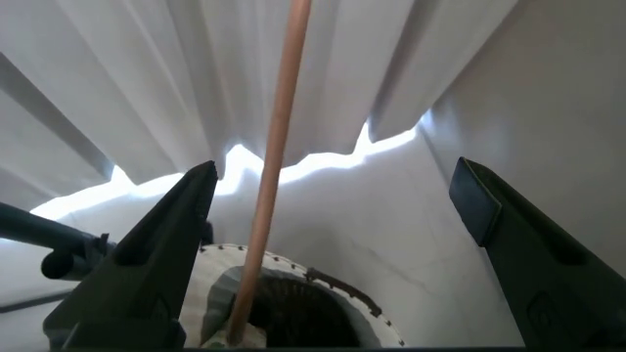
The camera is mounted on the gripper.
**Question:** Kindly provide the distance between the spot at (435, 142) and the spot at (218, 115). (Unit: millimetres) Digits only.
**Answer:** 817

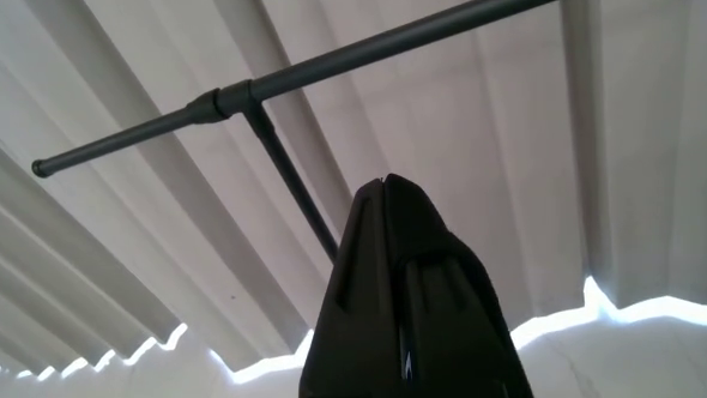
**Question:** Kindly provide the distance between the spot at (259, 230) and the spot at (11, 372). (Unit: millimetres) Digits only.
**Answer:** 1898

